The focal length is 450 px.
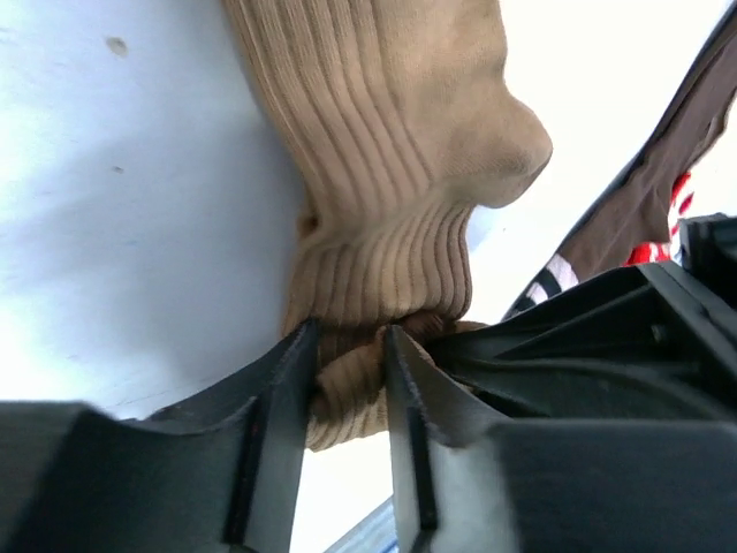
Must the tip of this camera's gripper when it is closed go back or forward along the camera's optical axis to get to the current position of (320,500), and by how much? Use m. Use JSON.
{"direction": "forward", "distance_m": 0.083}

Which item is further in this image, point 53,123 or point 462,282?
point 462,282

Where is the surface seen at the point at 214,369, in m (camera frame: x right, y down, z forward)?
(-0.046, 0.027, 0.136)

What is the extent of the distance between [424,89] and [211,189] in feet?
0.206

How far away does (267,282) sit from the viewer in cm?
13.2

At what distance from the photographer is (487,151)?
0.463ft

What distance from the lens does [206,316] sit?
0.124m

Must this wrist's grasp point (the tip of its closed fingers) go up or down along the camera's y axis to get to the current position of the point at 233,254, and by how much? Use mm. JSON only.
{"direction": "up", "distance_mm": 24}

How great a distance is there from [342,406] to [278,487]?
0.170ft

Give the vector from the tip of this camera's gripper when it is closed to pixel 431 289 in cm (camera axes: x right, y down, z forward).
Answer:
(2.9, -1.4, 1.1)

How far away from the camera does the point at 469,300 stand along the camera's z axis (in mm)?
174

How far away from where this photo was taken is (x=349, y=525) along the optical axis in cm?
27.5

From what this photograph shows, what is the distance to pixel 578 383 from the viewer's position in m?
0.103

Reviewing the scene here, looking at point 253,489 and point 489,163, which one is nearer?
point 253,489

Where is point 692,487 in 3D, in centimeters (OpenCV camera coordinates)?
(2.2, 1.4, 3.0)

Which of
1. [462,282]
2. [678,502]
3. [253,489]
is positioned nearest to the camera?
[678,502]

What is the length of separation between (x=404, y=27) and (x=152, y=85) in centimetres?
6.1

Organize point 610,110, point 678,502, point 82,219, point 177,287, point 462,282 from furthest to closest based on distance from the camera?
point 610,110 > point 462,282 > point 177,287 > point 82,219 > point 678,502

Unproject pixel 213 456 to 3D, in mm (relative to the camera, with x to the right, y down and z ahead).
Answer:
(-18, 21, 53)

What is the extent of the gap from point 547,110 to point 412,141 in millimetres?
86

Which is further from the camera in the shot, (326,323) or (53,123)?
(326,323)

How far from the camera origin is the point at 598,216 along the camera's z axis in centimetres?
25.8

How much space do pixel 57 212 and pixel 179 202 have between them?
2.4cm

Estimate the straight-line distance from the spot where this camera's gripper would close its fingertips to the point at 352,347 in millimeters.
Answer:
7

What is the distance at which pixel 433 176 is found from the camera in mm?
133

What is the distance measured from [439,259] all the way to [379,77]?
68mm

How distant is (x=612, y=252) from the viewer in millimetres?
303
